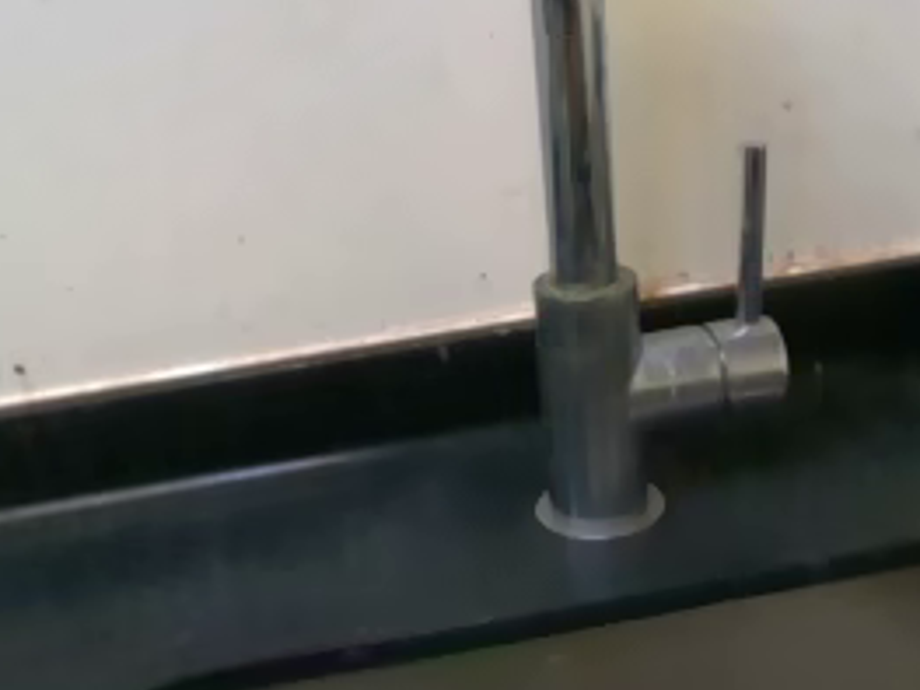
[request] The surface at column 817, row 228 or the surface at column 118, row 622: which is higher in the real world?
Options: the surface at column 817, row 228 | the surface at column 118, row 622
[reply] the surface at column 817, row 228
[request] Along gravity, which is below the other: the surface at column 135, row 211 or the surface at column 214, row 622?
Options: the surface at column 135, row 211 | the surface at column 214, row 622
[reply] the surface at column 214, row 622
